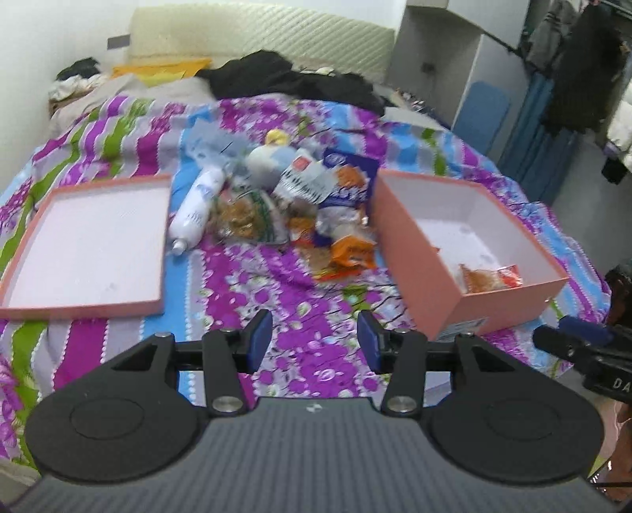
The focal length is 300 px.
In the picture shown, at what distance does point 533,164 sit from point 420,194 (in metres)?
2.104

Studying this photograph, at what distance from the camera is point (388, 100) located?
4.985 ft

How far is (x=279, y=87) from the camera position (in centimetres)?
90.6

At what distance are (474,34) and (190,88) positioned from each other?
6.215 feet

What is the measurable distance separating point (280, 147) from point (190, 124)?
320 millimetres

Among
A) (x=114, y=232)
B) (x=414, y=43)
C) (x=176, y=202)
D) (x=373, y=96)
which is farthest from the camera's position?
(x=414, y=43)

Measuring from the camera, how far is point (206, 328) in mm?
362

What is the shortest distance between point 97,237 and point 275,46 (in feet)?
5.819

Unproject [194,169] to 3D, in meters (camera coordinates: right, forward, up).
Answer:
(-0.288, 0.644, 0.186)

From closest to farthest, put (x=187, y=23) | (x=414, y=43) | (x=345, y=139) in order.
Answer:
(x=345, y=139) < (x=187, y=23) < (x=414, y=43)

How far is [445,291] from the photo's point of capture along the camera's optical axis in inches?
14.18

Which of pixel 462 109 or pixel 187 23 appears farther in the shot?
pixel 462 109

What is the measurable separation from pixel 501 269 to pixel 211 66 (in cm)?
191.7

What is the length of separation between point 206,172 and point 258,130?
0.213m

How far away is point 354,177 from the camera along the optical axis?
54.8 cm

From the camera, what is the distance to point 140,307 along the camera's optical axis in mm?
340

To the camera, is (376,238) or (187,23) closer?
(376,238)

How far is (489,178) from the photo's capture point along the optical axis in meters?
0.919

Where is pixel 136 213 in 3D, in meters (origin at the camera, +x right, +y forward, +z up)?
(-0.356, 0.509, 0.067)

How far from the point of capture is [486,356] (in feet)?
0.263

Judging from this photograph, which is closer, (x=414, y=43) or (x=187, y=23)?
(x=187, y=23)

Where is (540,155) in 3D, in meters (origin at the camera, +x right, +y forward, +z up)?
(1.851, 1.813, 0.754)

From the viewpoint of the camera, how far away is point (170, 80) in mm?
1264
